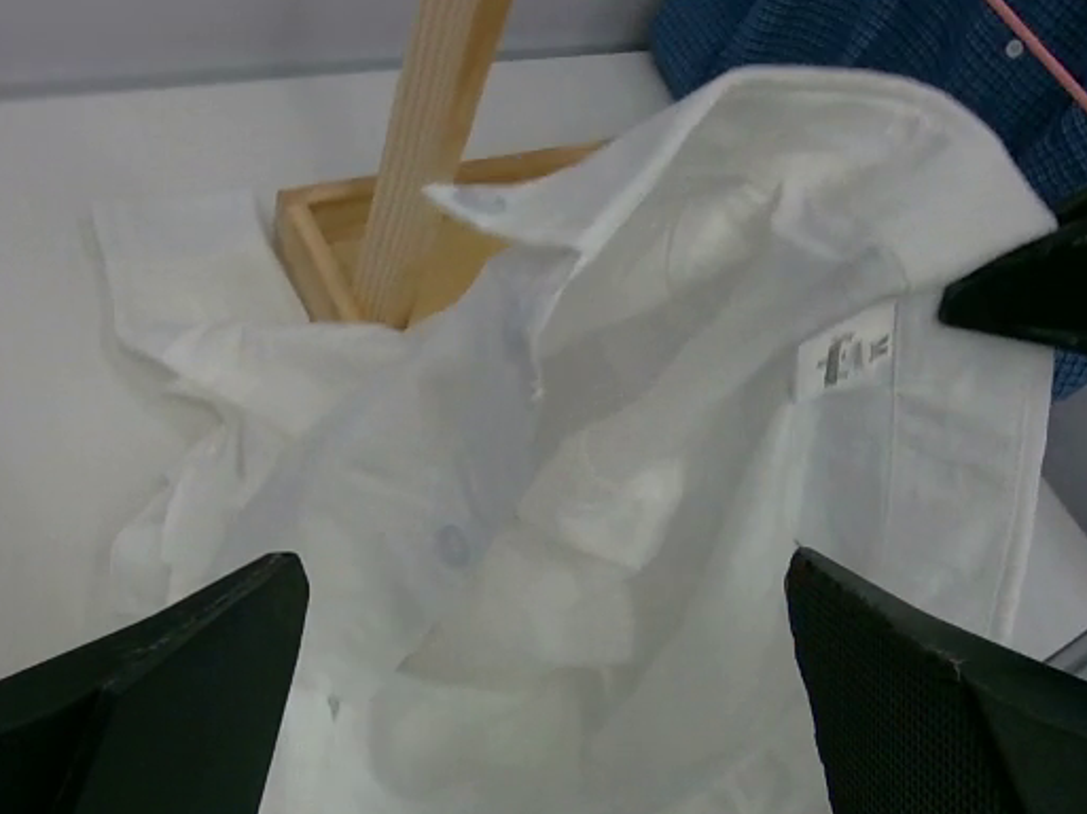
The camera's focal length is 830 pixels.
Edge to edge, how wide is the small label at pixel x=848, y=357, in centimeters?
2.3

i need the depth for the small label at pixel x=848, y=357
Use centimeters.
19.2

